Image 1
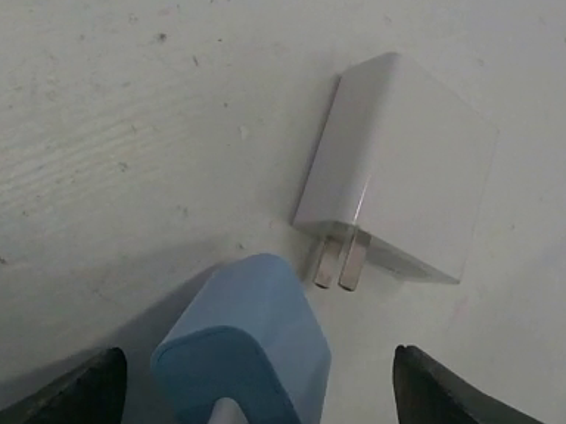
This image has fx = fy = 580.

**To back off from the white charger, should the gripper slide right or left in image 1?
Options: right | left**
left

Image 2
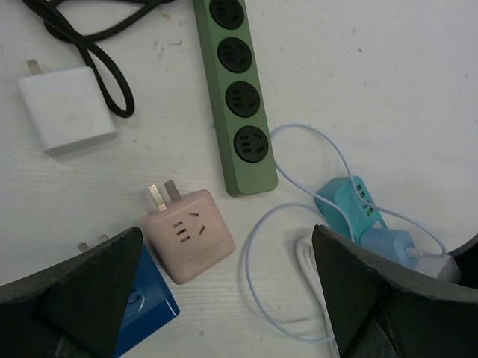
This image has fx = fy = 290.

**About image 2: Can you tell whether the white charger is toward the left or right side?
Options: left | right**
left

